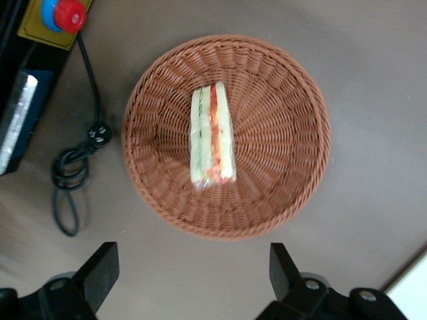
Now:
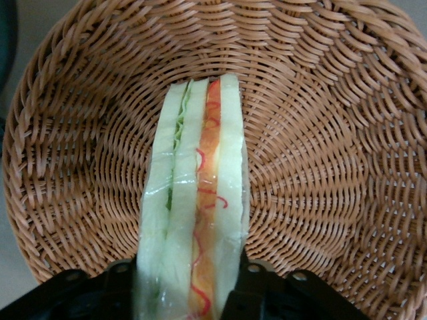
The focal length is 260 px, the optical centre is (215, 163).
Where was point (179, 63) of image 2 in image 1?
[194, 80]
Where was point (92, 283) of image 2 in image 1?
on the gripper
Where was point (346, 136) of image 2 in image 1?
[279, 102]
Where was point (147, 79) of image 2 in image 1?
[180, 90]
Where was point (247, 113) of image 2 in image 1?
[230, 98]
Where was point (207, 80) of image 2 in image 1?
[210, 86]
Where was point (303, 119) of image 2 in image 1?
[257, 97]
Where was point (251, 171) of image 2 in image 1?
[237, 127]
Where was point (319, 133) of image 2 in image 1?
[266, 103]
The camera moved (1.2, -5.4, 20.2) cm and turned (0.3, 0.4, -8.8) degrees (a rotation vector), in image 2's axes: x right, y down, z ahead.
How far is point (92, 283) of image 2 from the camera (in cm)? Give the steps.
Match in image 1: it moves with the camera, so can't triangulate
Depth by eye ~ 11.1 cm
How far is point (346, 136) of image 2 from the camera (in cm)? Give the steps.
Match in image 1: (279, 102)
Lens distortion: small
With the camera's turn undone = (279, 102) rotated by (-0.3, -0.4, 8.8) degrees = (285, 114)
Shift in x = 285 - 346 = -61 px
Pixels from centre = 285 - 215 = 70 px
Depth = (focal length * move right - pixels from centre * move ahead) / shift = (260 * 1.2 - 70 * 20.2) / (-61) = (312 - 1414) / (-61) = -1102 / (-61) = 18.1 cm
